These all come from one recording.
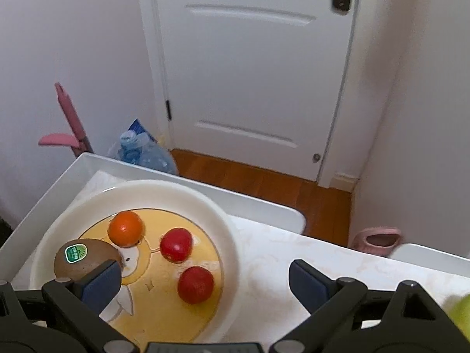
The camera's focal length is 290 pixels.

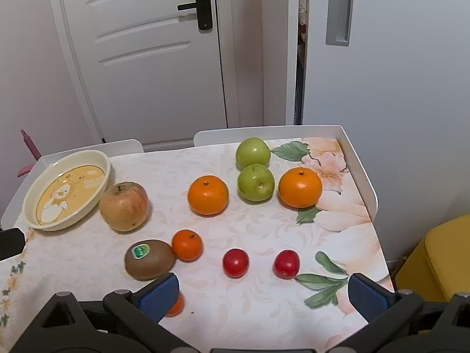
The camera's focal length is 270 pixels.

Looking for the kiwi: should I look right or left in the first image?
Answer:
Left
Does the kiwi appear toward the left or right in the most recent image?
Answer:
Left
